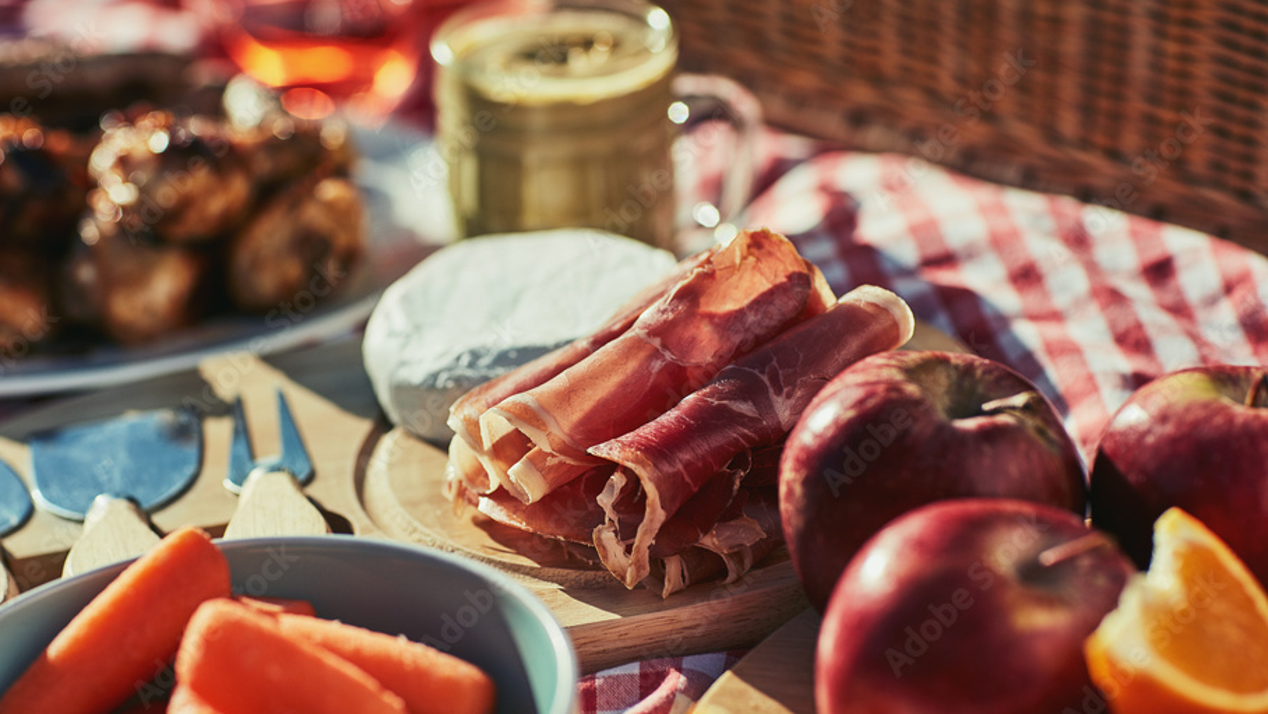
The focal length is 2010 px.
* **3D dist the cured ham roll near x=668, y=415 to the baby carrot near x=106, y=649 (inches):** 5.9
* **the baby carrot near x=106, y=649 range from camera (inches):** 17.0
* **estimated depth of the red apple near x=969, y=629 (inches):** 15.8
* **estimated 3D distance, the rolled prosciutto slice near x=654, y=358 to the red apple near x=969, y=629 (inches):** 5.5
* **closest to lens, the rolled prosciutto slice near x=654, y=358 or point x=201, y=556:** point x=201, y=556
